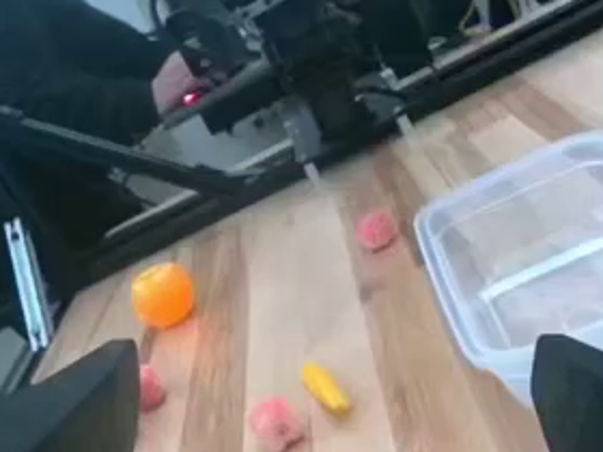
(1) When you look at this photo, can you tell me which of the two, point column 39, row 401 or point column 589, row 72, is positioned farther away from the camera that took it? Answer in a sentence.
Solution: Comparing how far point column 39, row 401 and point column 589, row 72 are from the camera, the farther is point column 589, row 72.
(2) Which is farther out, point column 526, row 132 or point column 44, row 259? Answer in a sentence.
Solution: Of the two, point column 526, row 132 and point column 44, row 259, the farther is point column 44, row 259.
(3) What distance separates point column 556, row 227 from the camera (meters)? Round it. Answer in a sentence.
Solution: Looking through the camera, point column 556, row 227 is about 0.44m away.
(4) What is the distance between the camera and point column 315, row 220 (meters)? Round it. Answer in a sentence.
Solution: The distance from the camera to point column 315, row 220 is 0.64m.
(5) What distance is there between point column 556, row 227 and point column 39, row 401 (meters)? Round it. Answer in a sentence.
Solution: In the real scene, point column 556, row 227 and point column 39, row 401 are separated by 0.40m, point to point.
(6) is point column 489, row 382 closer than 0.57m to the camera
Solution: Yes
(7) Straight-line distance, point column 589, row 72 to point column 315, row 220 (meters)? Round it. Answer in a sentence.
Solution: In the real scene, point column 589, row 72 and point column 315, row 220 are separated by 0.27m, point to point.
